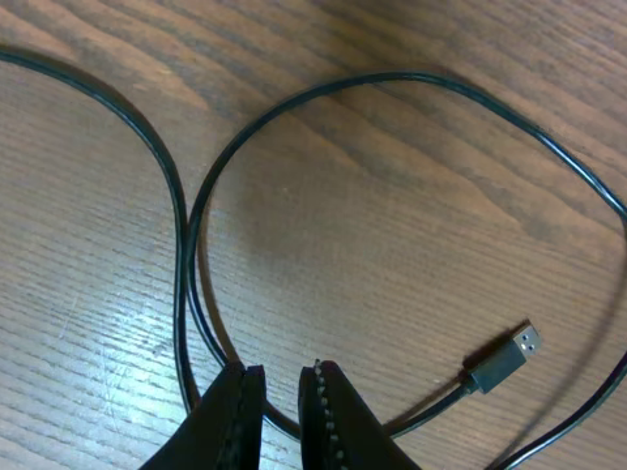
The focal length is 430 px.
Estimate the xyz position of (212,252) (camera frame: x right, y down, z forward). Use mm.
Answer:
(-46, 8, 189)

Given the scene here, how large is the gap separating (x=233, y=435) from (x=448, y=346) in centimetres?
16.0

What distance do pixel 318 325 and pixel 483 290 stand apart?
3.26 inches

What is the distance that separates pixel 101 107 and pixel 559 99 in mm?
214

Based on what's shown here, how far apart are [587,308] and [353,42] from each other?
0.17m

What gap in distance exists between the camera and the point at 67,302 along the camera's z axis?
180 mm

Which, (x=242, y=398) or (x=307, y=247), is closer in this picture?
(x=242, y=398)

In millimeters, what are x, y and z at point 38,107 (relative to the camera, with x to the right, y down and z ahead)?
(-119, -55, 174)

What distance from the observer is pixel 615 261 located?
0.730ft

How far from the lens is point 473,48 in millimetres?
204

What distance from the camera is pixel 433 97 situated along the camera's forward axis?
20.2 centimetres

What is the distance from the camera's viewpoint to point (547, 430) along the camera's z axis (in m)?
0.22

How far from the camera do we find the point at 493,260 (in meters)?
0.21

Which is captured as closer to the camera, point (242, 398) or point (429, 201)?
point (242, 398)

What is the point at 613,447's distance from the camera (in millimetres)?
229

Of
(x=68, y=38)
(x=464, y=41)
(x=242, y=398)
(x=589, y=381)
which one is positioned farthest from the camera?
(x=589, y=381)

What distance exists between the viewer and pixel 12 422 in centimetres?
18.0
